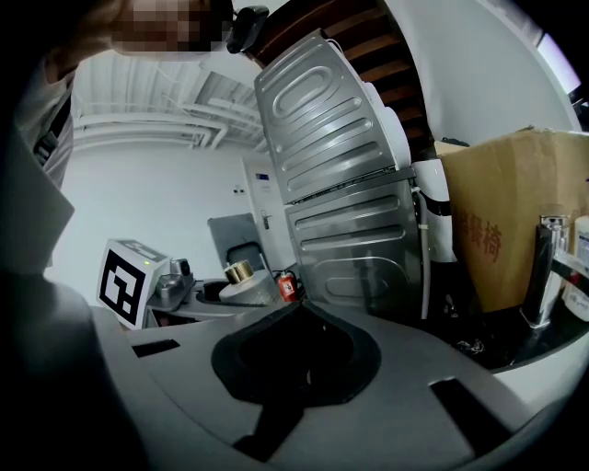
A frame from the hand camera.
distance from camera to point (226, 235)	1540 mm
closest to lens, point (340, 172) or point (195, 210)	point (340, 172)
range to point (238, 235)	1663 mm
